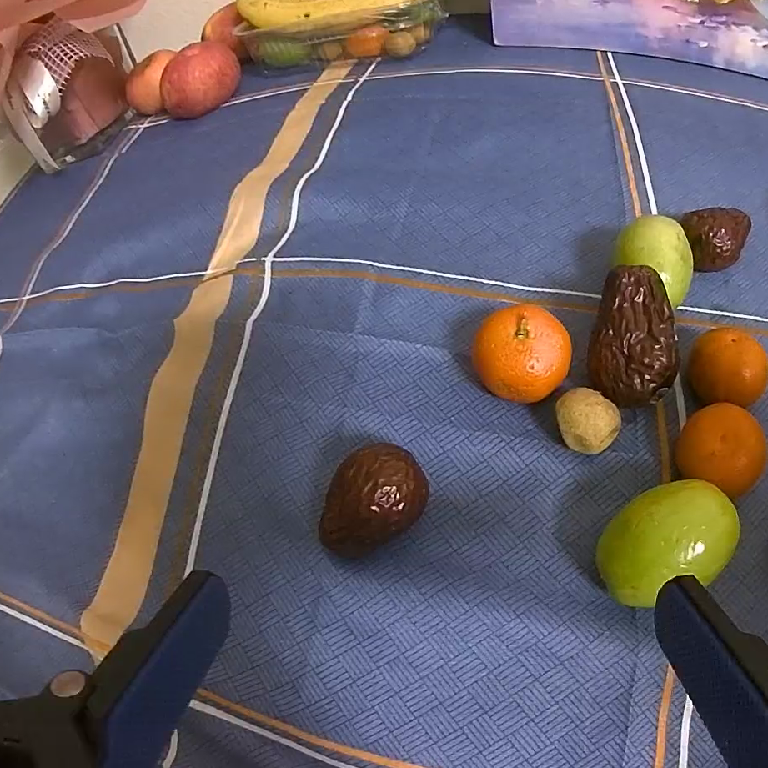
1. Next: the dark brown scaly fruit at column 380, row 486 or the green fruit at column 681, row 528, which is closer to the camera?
the green fruit
